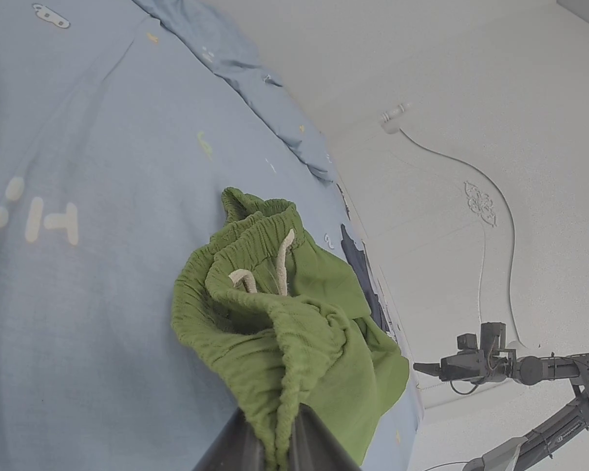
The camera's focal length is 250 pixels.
<question>Is the point at <117, 306> farther from the camera than the point at <117, 129>, or is it the other way around?</question>
<answer>point at <117, 129></answer>
<question>Is the point at <276, 276> farther from the camera than the point at <409, 153>, or is it the other way around?</question>
<answer>point at <409, 153></answer>
<question>Is the point at <80, 72> farther from the camera than the point at <265, 139>, or is it the other way around?</question>
<answer>point at <265, 139></answer>
<question>How far apart are the point at <117, 129> and the point at <276, 276> in real space, point to point? (Unit: metres)</question>
<answer>0.180</answer>
